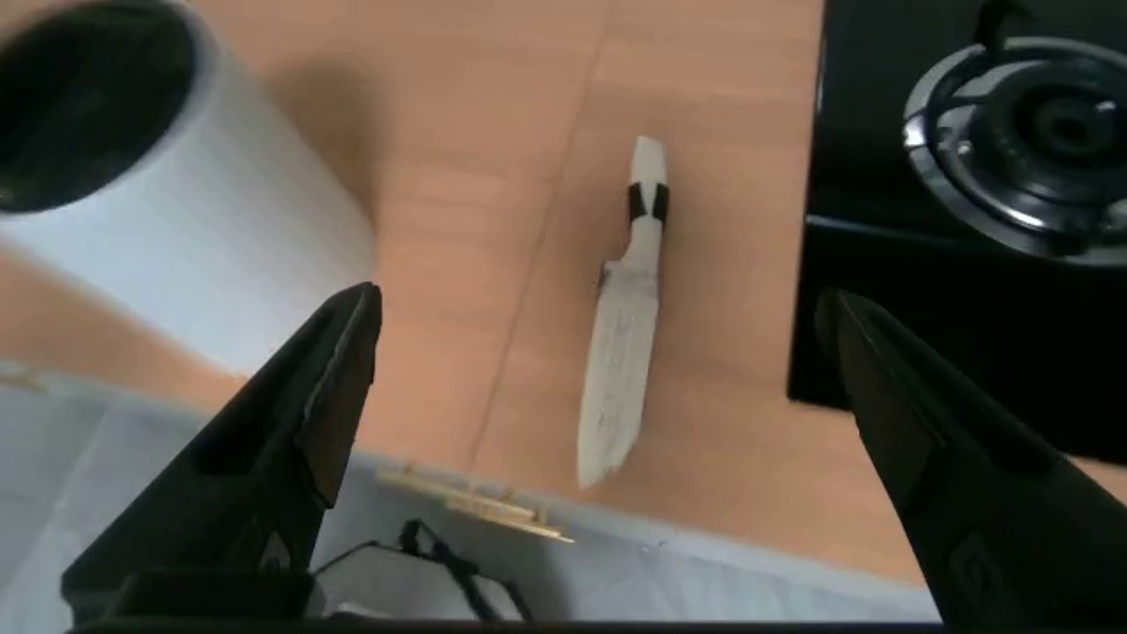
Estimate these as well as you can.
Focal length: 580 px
In reality, the knife is 4.3 cm wide.
Of the knife and the holder, the camera is farther from the knife.
